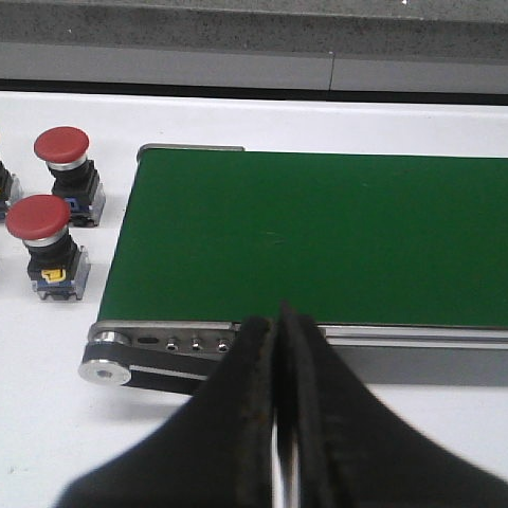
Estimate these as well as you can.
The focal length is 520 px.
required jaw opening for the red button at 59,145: 1.5 in.
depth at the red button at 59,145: 14.8 in.
